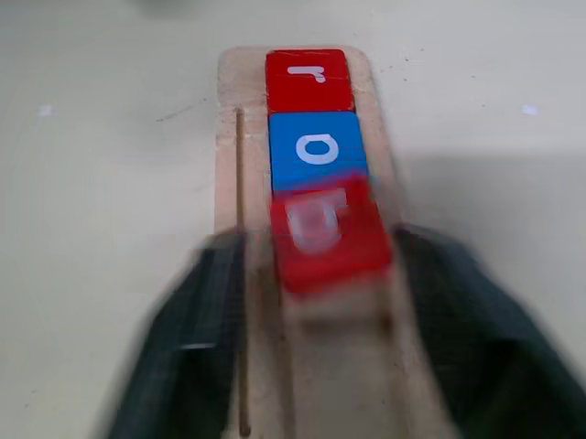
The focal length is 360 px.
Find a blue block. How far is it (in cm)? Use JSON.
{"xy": [316, 146], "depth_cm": 12.4}
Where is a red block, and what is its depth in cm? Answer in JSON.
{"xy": [308, 81], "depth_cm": 13.7}
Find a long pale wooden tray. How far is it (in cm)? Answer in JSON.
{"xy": [336, 368], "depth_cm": 9.7}
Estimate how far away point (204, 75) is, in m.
0.147
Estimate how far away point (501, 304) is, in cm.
6.7
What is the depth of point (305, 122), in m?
0.129
